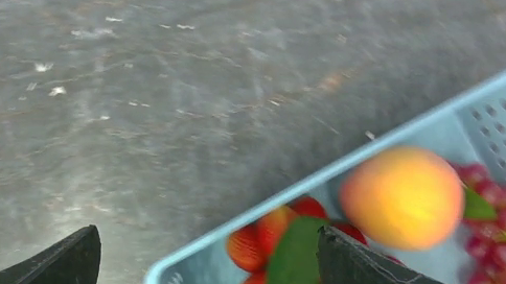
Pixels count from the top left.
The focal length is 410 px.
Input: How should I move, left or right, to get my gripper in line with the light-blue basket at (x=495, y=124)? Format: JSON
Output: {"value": "right"}
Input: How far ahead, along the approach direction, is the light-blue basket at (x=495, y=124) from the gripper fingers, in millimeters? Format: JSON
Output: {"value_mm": 147}
